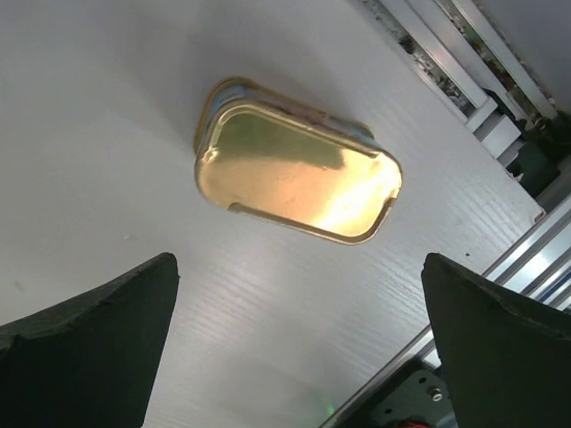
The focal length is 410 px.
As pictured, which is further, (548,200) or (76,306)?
(548,200)

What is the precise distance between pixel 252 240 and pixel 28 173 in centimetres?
12.6

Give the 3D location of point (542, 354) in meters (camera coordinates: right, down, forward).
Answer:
(0.049, 0.027, 0.074)

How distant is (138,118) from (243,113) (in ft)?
0.241

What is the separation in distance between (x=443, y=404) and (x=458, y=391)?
278 mm

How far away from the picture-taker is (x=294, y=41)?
208 mm

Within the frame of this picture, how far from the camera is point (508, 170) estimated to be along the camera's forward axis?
0.281 metres

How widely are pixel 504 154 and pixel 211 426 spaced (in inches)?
11.87

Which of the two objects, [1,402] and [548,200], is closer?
[1,402]

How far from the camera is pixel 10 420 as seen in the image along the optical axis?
0.065 meters

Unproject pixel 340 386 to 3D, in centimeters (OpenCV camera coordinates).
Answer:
(4.5, 14.0, 32.6)

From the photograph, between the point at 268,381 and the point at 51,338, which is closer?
the point at 51,338

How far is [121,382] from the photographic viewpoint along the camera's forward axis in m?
0.103

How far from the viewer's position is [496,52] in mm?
263

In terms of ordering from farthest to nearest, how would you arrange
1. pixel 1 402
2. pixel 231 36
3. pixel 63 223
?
pixel 63 223, pixel 231 36, pixel 1 402

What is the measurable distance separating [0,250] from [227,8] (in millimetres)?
182

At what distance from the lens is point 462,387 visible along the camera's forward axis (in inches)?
4.35

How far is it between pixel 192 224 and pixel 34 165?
3.39 inches

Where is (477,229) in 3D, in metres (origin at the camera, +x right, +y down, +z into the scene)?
(0.135, 0.011, 0.278)

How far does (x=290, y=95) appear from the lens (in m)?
0.219

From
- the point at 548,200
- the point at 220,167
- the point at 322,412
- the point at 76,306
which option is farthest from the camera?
the point at 322,412

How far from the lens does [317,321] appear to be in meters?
0.291

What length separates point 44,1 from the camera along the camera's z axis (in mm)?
185
